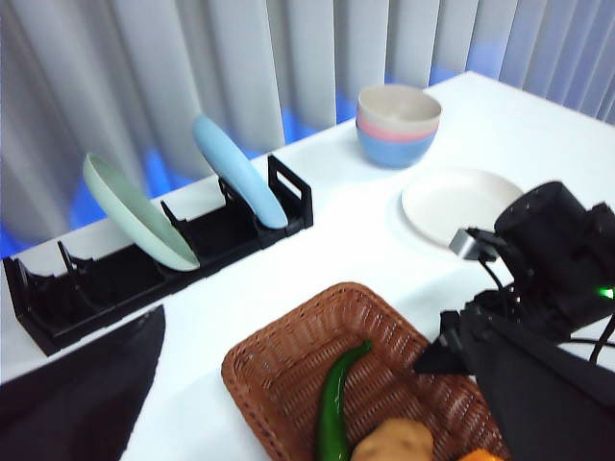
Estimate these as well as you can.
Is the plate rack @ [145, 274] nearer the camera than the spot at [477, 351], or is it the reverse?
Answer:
the spot at [477, 351]
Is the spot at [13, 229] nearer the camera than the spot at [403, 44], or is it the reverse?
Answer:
the spot at [13, 229]
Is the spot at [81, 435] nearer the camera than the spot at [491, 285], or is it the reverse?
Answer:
the spot at [81, 435]
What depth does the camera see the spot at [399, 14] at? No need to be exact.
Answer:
about 94cm
